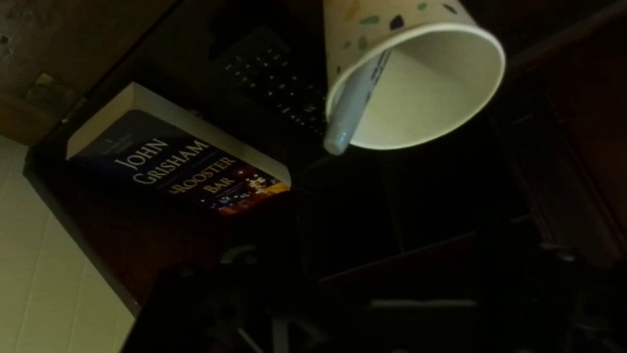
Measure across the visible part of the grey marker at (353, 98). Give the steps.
True span: about 1.5 cm
Endpoints: (341, 93), (367, 104)
Apparent span = sqrt((367 - 341)^2 + (104 - 93)^2) = 28 px
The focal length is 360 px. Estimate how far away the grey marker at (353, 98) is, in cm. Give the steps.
Distance from the camera = focal length * true span / apparent span = 360 * 1.5 / 28 = 19.3 cm
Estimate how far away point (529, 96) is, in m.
0.326
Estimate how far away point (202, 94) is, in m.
0.312
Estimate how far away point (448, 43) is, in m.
0.183
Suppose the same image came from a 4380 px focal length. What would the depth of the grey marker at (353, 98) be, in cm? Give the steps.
Distance from the camera = focal length * true span / apparent span = 4380 * 1.5 / 28 = 234.6 cm
